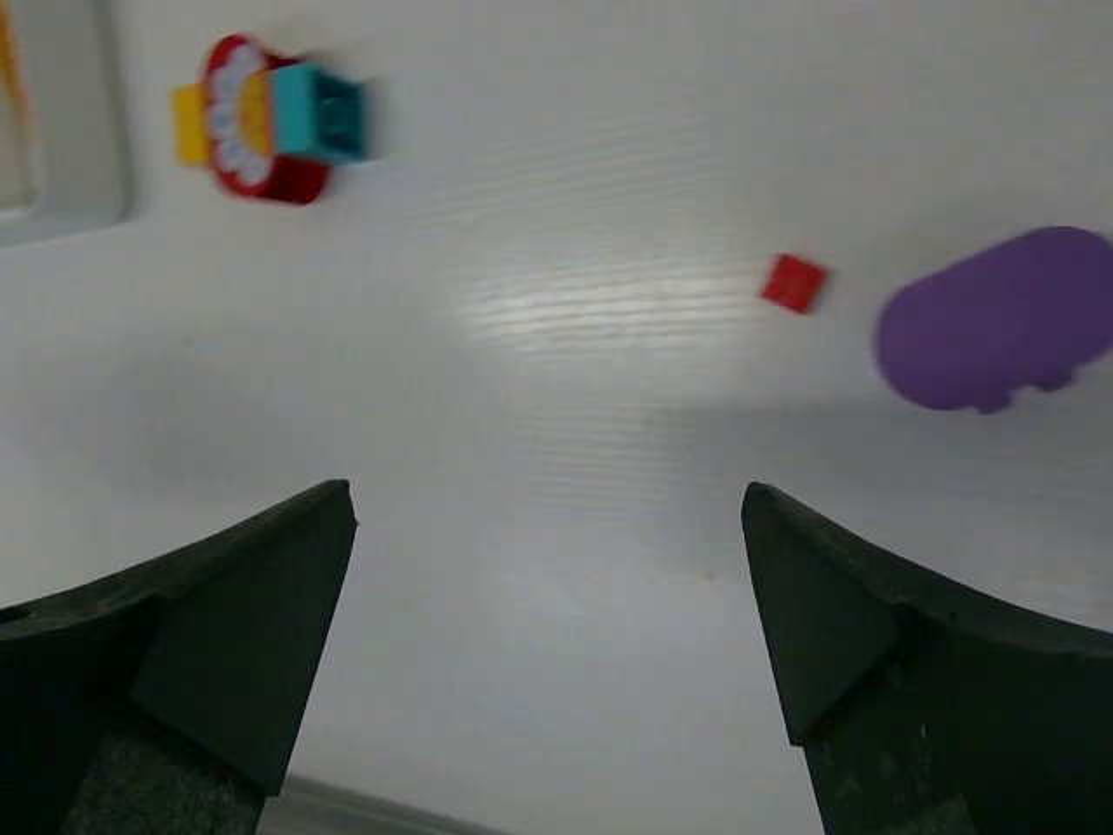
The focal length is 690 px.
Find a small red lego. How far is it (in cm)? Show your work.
Pixel: (793, 282)
Endpoints: (770, 272), (818, 293)
Apparent span = sqrt((818 - 770)^2 + (293 - 272)^2) = 52 px
Real span ≈ 1.7 cm
Depth = focal length * real span / apparent span = 690 * 1.7 / 52 = 22.6 cm
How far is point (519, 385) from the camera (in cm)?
27.7
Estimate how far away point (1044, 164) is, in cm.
19.7
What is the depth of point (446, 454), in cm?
29.6
